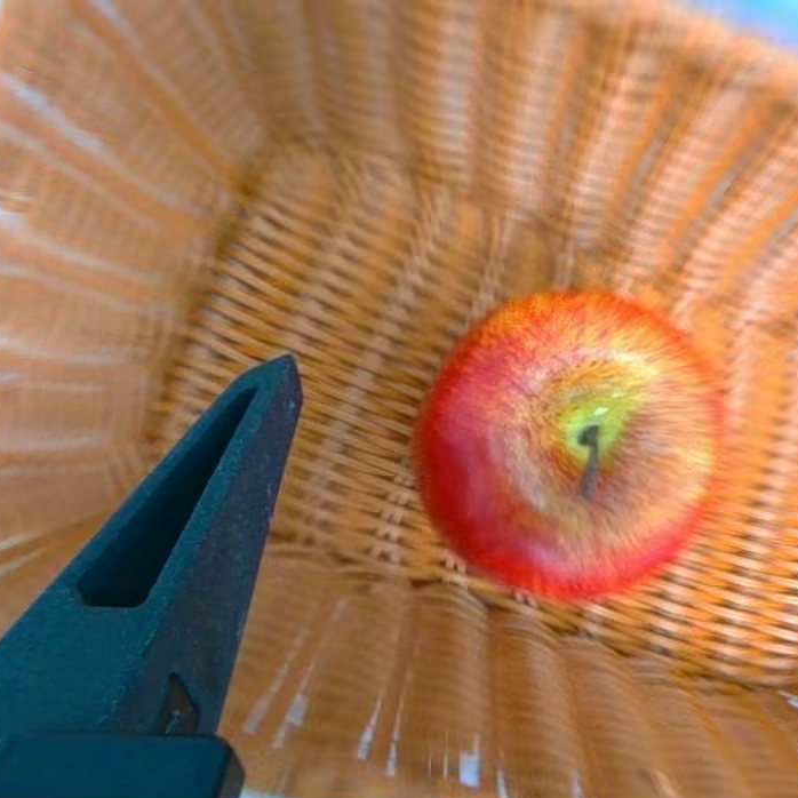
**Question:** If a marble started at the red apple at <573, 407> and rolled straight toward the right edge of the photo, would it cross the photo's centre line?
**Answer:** no

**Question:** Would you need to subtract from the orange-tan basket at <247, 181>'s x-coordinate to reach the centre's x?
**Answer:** no

